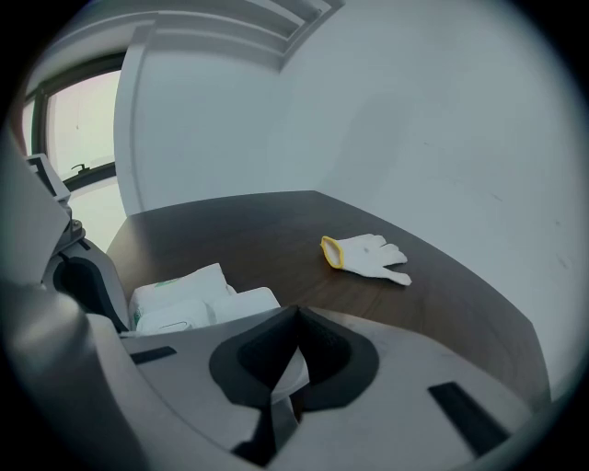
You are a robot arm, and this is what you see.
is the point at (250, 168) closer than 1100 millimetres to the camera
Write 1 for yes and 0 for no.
1
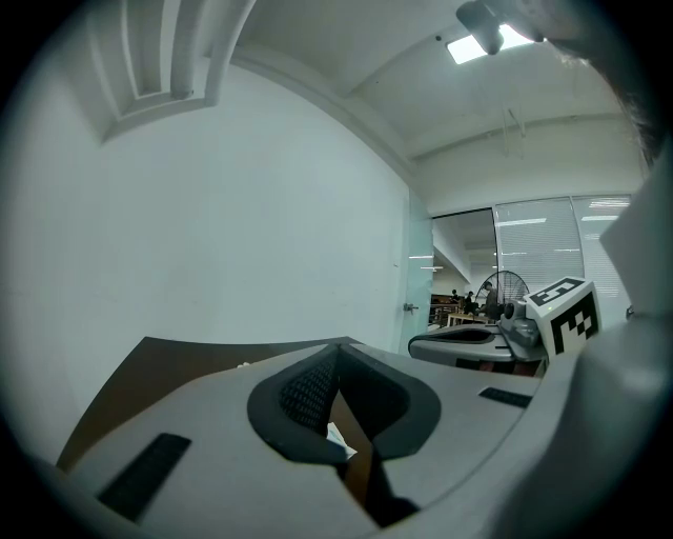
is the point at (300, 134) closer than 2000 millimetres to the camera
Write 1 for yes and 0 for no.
1
